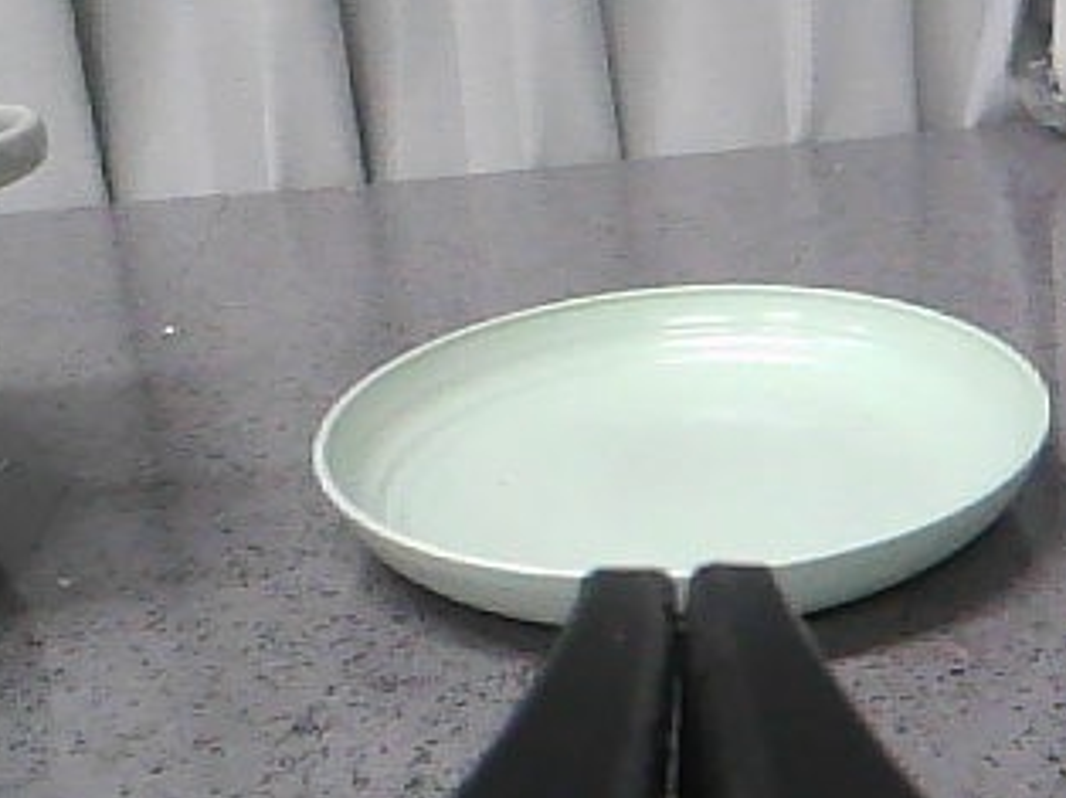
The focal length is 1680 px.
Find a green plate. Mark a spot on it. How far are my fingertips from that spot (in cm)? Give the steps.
Where the fingertips would meet: at (685, 696), depth ≈ 12.0 cm
Green plate: at (830, 439), depth ≈ 49.1 cm
Forward = object depth − fingertip depth = 49.1 − 12.0 = 37.1 cm
Right of the fingertips ≈ 4.2 cm
Down from the fingertips ≈ 1.8 cm
Distance = √(forward² + right² + down²) = √(37.1² + 4.2² + 1.8²) = 37.4 cm
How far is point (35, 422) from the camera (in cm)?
56.7
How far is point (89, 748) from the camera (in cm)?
37.7
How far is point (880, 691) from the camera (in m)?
0.38
